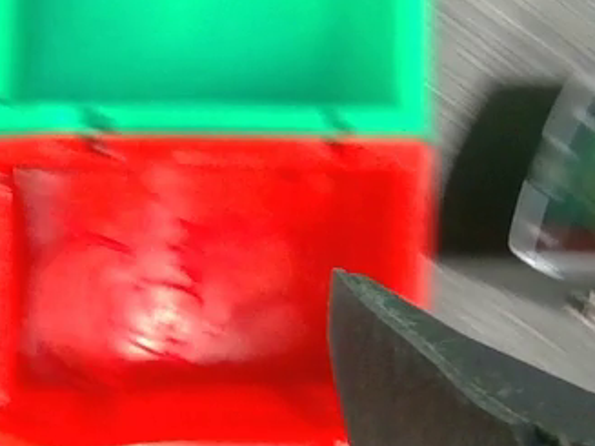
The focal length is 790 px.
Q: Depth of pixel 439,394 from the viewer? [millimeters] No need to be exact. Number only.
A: 101
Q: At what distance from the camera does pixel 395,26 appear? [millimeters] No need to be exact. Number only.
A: 309
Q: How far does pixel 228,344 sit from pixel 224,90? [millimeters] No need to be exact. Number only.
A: 118
